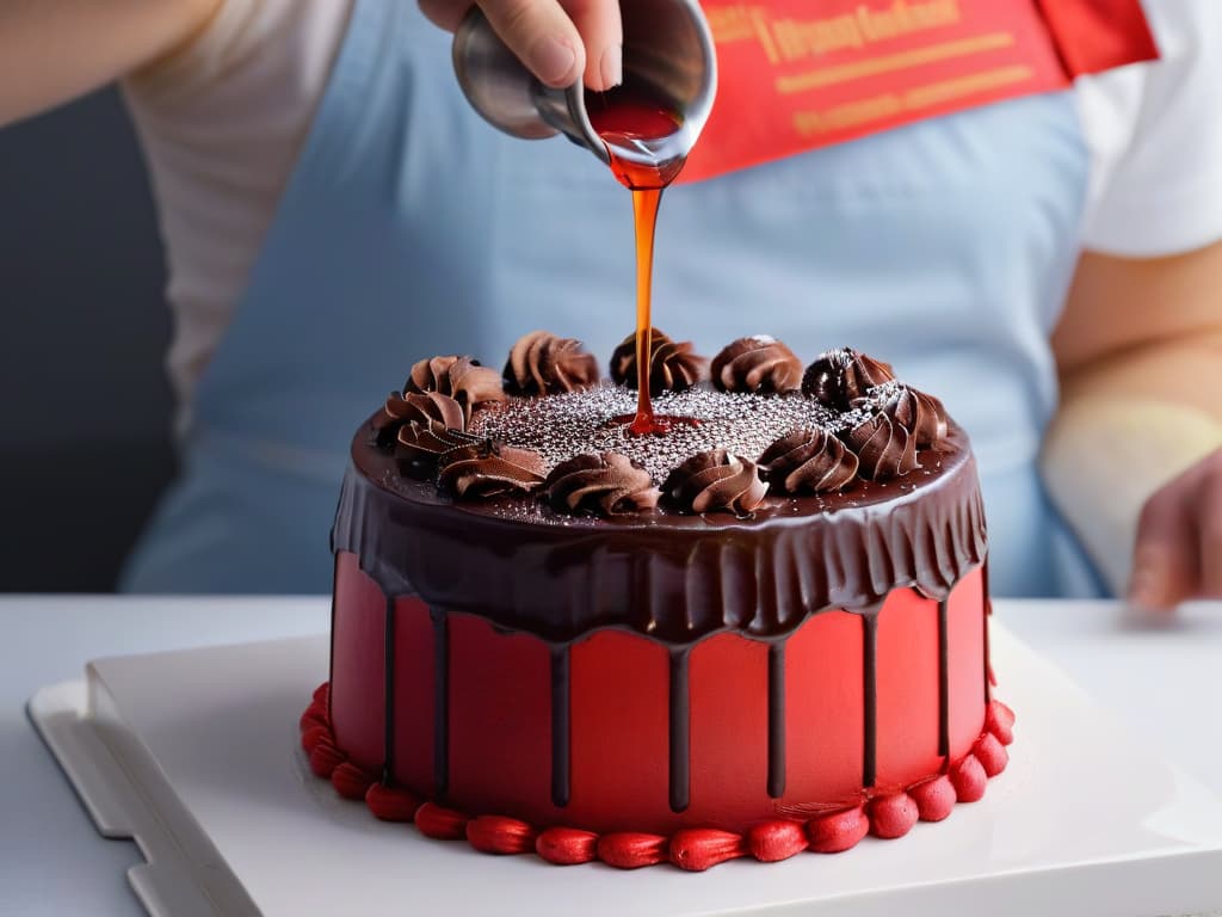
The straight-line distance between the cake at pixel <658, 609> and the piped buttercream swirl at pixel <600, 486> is 37 mm.
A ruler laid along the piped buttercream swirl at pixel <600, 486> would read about 31 mm.
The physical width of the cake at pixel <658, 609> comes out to 181 mm.
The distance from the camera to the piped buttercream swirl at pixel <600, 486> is 718 mm.
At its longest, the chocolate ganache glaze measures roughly 178 mm.
